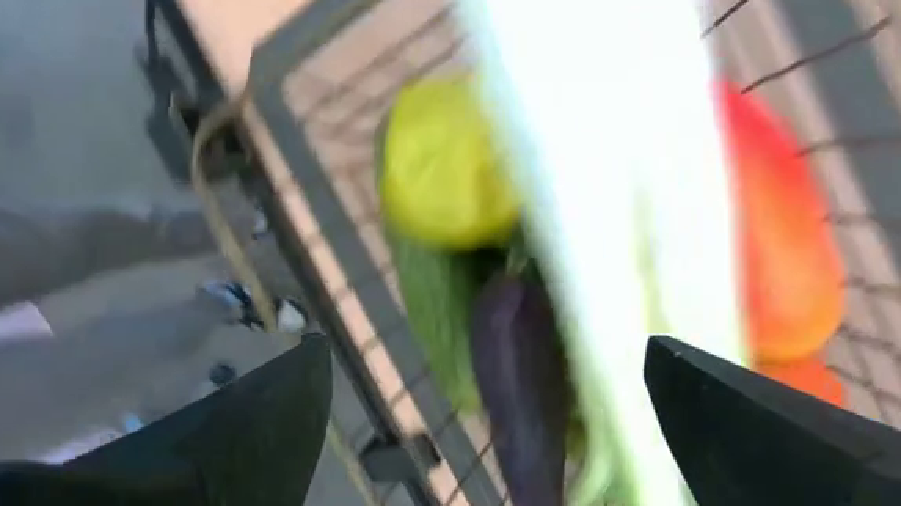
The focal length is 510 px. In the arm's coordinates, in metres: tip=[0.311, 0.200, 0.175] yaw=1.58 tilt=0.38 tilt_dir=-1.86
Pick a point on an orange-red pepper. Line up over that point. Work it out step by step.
Orange-red pepper: pixel (774, 250)
Spot straight below the gripper: (592, 225)
Error right in the image: about 0.068 m
Error up in the image: about 0.009 m (measured in the arm's xy plane; from this camera angle, the point appears below the landing spot)
Image right, in the arm's axes = (cos(yaw), sin(yaw)) = (cos(1.58), sin(1.58)) = (-0.009, 1.000)
Image up, in the arm's axes = (-sin(yaw), cos(yaw)) = (-1.000, -0.009)
Move = error right * image right + error up * image up = 0.068 * (-0.009, 1.000) + 0.009 * (-1.000, -0.009) = (-0.010, 0.068) m
Goal = tip + move = (0.311, 0.200) + (-0.010, 0.068) = (0.301, 0.268) m
Length of the move = sqrt((-0.010)^2 + 0.068^2) = 0.069 m
Already lined up (within 0.02 m)? 0.069 >= 0.02, so no
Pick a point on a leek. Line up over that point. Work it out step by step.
Leek: pixel (609, 186)
Spot straight below the gripper: (592, 225)
Error right in the image: about 0.018 m
Error up in the image: about 0.034 m
Image right, in the arm's axes = (cos(yaw), sin(yaw)) = (cos(1.58), sin(1.58)) = (-0.009, 1.000)
Image up, in the arm's axes = (-sin(yaw), cos(yaw)) = (-1.000, -0.009)
Move = error right * image right + error up * image up = 0.018 * (-0.009, 1.000) + 0.034 * (-1.000, -0.009) = (-0.034, 0.018) m
Goal = tip + move = (0.311, 0.200) + (-0.034, 0.018) = (0.277, 0.218) m
Length of the move = sqrt((-0.034)^2 + 0.018^2) = 0.038 m
Already lined up (within 0.02 m)? 0.038 >= 0.02, so no
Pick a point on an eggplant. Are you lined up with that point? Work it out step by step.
Eggplant: pixel (518, 392)
Spot straight below the gripper: (592, 225)
Error right in the image: about -0.011 m
Error up in the image: about -0.048 m
Image right, in the arm's axes = (cos(yaw), sin(yaw)) = (cos(1.58), sin(1.58)) = (-0.009, 1.000)
Image up, in the arm's axes = (-sin(yaw), cos(yaw)) = (-1.000, -0.009)
Move = error right * image right + error up * image up = -0.011 * (-0.009, 1.000) + (-0.048) * (-1.000, -0.009) = (0.048, -0.011) m
Goal = tip + move = (0.311, 0.200) + (0.048, -0.011) = (0.359, 0.189) m
Length of the move = sqrt(0.048^2 + (-0.011)^2) = 0.049 m
Lined up (within 0.02 m)? 0.049 >= 0.02, so no
